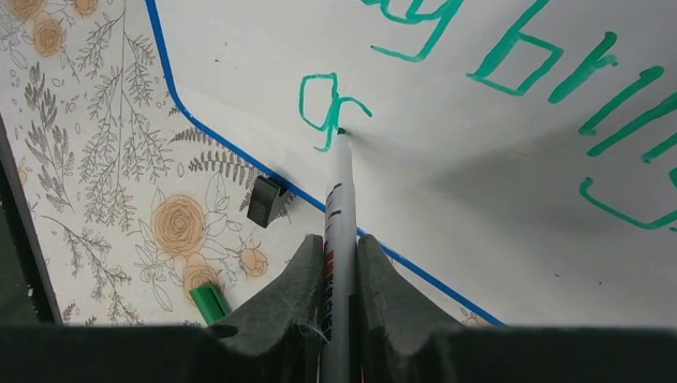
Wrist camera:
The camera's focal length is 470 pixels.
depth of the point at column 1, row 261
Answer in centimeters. Approx. 33.9 cm.
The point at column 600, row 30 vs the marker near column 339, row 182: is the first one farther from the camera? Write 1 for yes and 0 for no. 0
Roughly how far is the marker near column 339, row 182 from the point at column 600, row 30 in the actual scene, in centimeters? Approx. 8.7 cm.
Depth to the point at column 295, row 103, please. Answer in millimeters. Approx. 197 mm.
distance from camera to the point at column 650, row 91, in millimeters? Approx. 111 mm.
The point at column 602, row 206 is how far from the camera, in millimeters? Approx. 143 mm.
